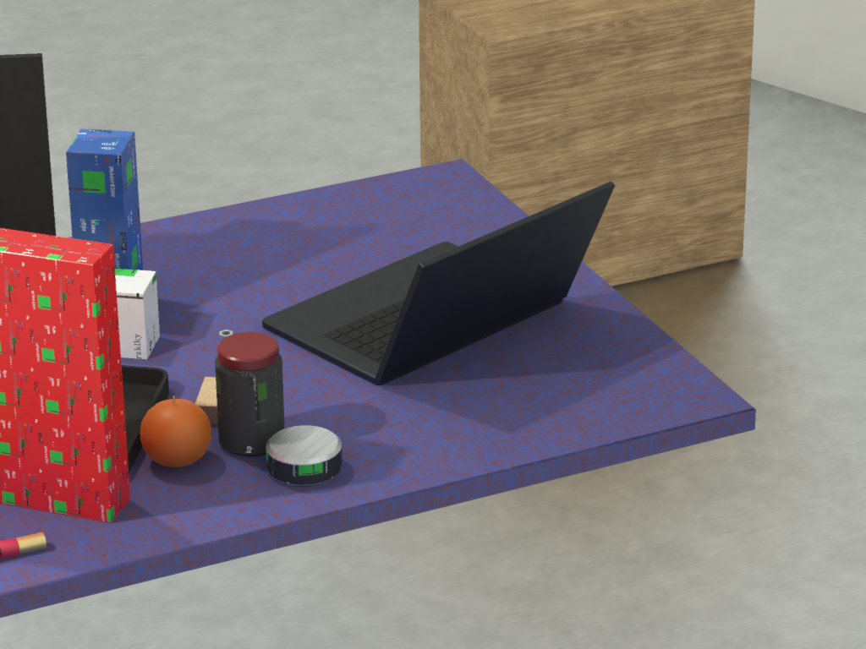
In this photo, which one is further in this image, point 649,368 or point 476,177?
point 476,177

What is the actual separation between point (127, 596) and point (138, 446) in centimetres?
101.1

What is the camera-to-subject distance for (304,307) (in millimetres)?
3517

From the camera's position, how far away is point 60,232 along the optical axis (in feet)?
17.354

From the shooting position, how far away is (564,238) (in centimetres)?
342.2

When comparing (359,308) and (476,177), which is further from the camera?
(476,177)

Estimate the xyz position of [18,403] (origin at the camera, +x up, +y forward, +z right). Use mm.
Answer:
(-85, 3056, -447)

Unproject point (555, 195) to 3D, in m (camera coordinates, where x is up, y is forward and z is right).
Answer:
(0.224, 4.932, 0.213)

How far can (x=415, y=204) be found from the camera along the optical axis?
3810 millimetres

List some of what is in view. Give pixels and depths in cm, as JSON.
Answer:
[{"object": "battery", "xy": [22, 545], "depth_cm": 302.4}, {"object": "jar", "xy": [249, 392], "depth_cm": 316.9}]

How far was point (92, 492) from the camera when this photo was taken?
3078mm

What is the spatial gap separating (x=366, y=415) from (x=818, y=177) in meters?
2.369

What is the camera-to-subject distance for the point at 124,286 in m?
3.396

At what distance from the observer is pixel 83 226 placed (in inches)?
136.14

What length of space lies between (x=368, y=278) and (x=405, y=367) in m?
0.246

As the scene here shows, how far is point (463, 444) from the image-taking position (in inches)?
127.34

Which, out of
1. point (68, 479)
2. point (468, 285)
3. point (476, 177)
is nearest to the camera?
point (68, 479)

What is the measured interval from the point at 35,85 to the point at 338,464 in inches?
22.09
